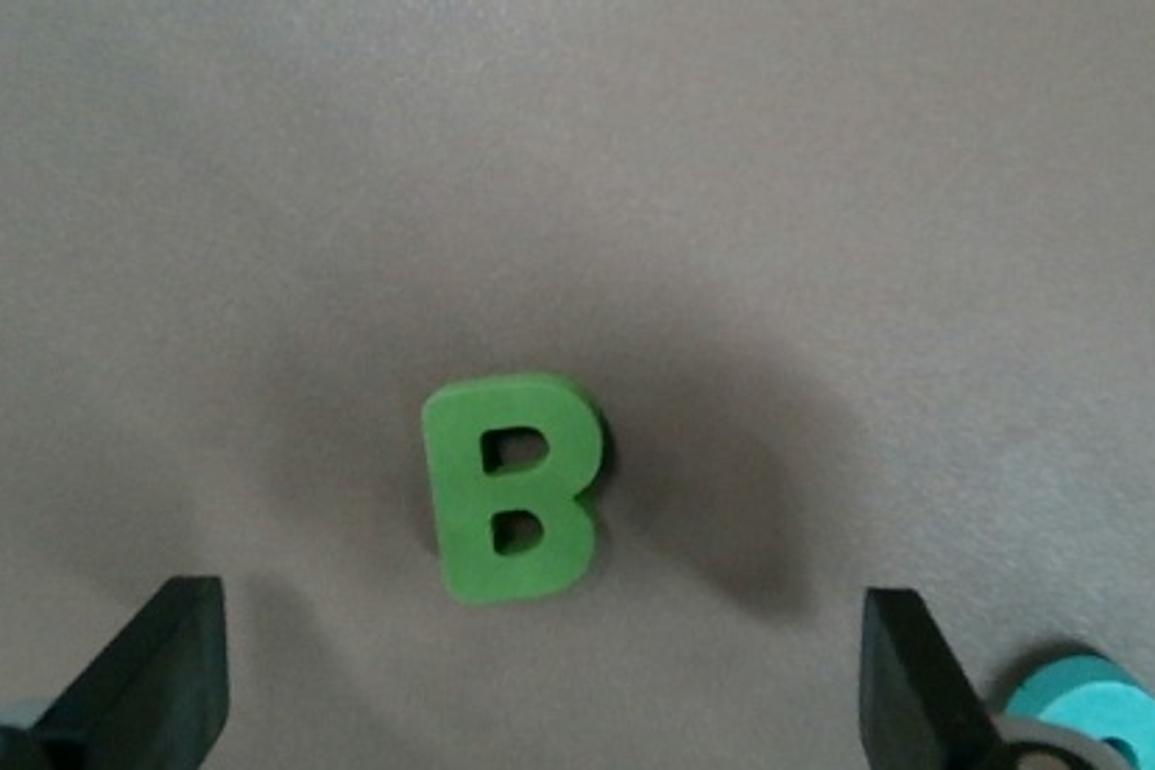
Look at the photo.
how wide the green letter at column 514, row 523 is in inches?
Answer:
~0.9 inches
